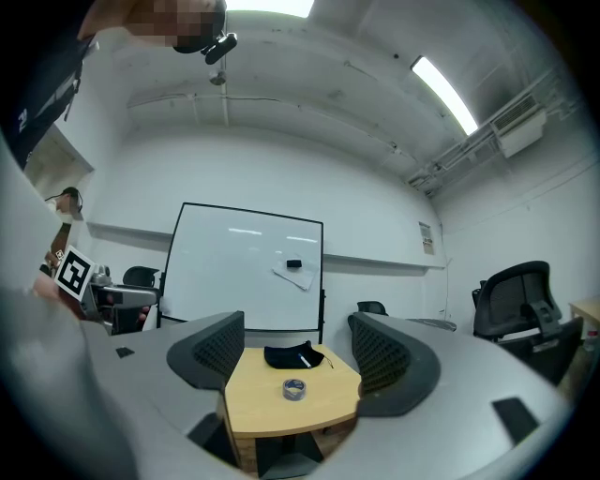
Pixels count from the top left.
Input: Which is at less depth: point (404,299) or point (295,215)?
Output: Point (295,215).
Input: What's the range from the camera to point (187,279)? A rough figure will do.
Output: 0.8 m.
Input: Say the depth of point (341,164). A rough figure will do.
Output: 1.6 m.
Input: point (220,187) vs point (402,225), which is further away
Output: Point (402,225).
